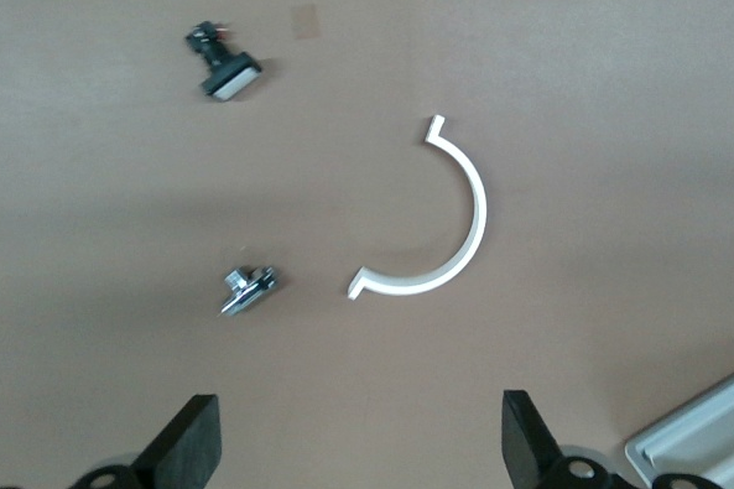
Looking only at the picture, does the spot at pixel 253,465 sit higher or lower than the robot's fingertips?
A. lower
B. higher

A

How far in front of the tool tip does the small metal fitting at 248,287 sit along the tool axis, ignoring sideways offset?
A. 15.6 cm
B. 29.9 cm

B

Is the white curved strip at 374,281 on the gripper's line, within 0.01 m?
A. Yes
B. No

B

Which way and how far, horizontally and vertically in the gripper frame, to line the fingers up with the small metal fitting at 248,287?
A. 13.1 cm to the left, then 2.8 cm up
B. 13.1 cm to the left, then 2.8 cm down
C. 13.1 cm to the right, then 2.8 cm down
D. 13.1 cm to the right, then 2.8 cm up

B

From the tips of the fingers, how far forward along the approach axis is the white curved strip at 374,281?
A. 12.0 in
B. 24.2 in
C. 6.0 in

A

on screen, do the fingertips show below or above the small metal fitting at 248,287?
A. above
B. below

B

